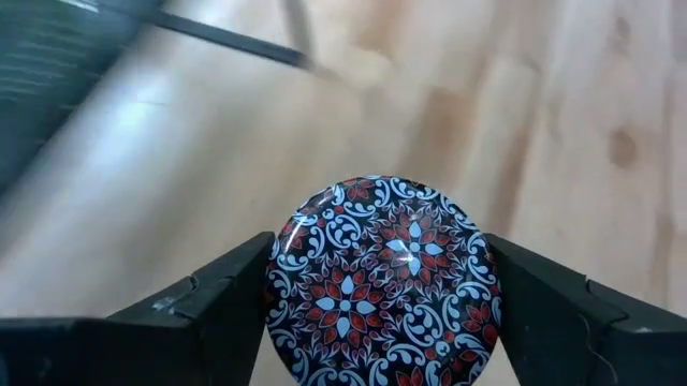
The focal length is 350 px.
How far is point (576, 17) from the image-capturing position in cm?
31.5

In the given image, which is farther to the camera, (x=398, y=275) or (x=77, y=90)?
(x=77, y=90)

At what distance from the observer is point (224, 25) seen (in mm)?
324

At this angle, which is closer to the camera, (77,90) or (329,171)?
(329,171)

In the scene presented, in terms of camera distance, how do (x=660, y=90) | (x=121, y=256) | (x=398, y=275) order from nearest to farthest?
(x=398, y=275) → (x=121, y=256) → (x=660, y=90)

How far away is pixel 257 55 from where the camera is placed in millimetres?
307

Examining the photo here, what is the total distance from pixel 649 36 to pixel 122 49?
18.56 inches

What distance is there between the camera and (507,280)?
0.286 ft

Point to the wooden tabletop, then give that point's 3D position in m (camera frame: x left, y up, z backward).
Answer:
[558,97], at (-0.173, 0.081, -0.279)

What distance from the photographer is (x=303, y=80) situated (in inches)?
11.55

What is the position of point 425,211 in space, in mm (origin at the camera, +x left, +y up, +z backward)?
(-22, -4, -94)

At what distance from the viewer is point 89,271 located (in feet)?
0.763

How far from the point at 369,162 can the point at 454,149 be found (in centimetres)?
6.5

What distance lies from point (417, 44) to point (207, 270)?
29.0 cm

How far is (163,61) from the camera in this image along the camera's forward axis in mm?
308

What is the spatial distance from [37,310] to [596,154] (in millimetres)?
402

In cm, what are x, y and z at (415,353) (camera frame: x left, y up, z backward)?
(-1.6, -3.6, -8.0)

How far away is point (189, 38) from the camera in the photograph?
31.8 centimetres
